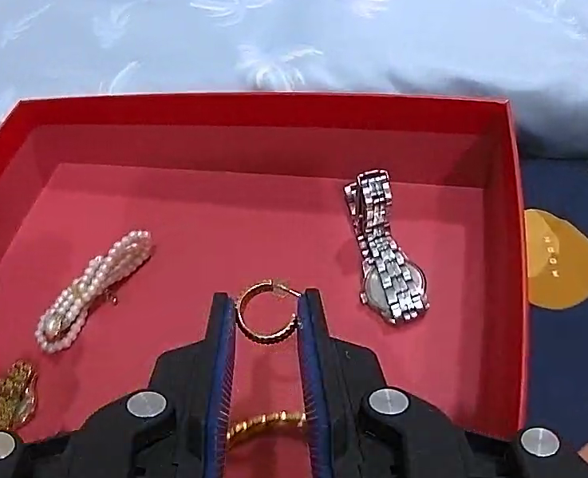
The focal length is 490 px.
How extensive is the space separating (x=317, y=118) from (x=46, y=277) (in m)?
0.15

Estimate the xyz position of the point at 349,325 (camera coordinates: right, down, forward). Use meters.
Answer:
(0.021, 0.032, 0.182)

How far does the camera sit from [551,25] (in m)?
0.21

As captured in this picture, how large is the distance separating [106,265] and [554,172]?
20.2 cm

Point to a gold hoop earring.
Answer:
(265, 310)

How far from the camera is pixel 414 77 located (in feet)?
0.67

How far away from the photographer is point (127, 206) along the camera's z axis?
234 mm

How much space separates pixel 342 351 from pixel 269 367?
8.4 centimetres

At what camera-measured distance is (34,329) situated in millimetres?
202

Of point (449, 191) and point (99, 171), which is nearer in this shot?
point (449, 191)

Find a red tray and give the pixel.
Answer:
[265, 111]

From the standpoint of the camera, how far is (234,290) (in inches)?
7.82

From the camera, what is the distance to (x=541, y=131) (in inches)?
7.97

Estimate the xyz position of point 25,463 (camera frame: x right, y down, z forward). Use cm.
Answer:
(-4.2, 3.7, 6.5)

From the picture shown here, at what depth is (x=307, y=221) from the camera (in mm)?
211

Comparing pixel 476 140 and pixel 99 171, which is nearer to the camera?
pixel 476 140

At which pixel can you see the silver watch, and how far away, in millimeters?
[384, 258], 186 millimeters

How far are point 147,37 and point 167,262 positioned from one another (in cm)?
13.7

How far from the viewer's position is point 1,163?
8.71 inches

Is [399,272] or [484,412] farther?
[399,272]

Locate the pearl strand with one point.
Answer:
(93, 278)

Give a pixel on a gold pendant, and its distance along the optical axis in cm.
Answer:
(17, 394), 17.6 cm
